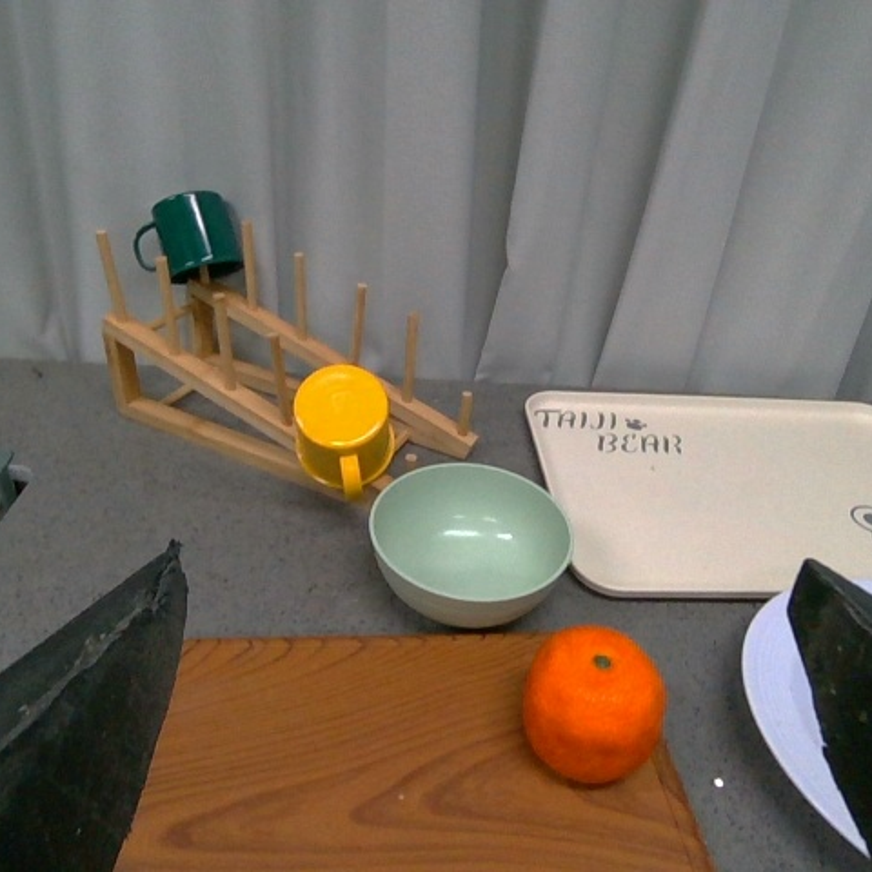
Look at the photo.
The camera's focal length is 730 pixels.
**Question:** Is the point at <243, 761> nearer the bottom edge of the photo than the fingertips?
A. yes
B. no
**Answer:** A

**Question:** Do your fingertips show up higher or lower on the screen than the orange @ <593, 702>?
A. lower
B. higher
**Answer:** B

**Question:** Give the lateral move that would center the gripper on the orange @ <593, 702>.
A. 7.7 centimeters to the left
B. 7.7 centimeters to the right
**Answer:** B

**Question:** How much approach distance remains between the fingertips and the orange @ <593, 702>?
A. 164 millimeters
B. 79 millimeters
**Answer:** A

